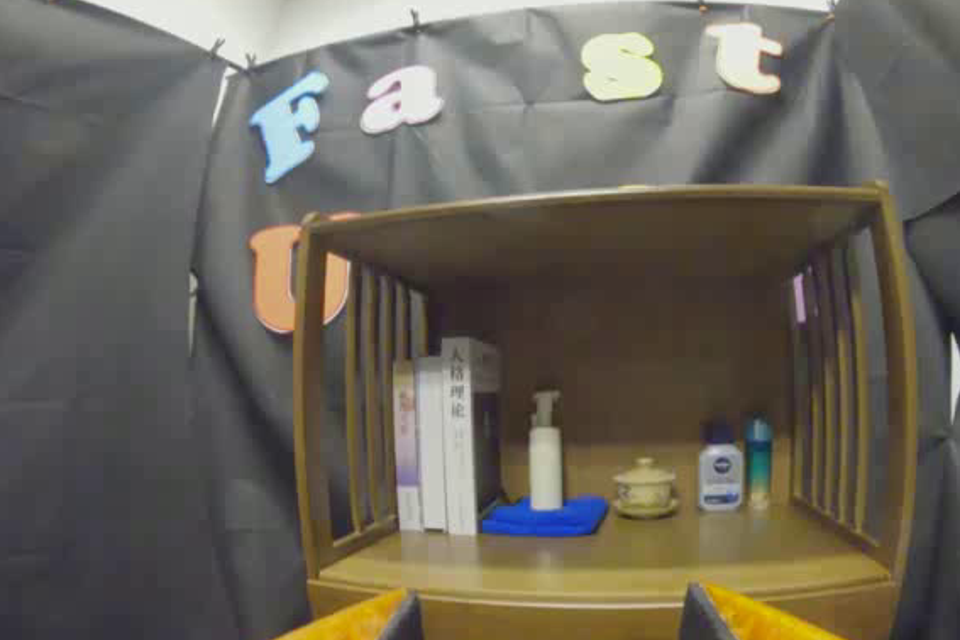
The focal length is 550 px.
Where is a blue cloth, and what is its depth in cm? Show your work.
Pixel: (510, 520)
Endpoints: (485, 516), (603, 516)
Span in the image = 603 − 485 = 118 px
Real span ≈ 14.6 cm
Depth = focal length × real span ÷ span in the image = 550 × 14.6 ÷ 118 = 68.1 cm
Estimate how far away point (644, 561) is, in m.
0.522
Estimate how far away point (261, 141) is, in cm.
119.5
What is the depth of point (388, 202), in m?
1.135
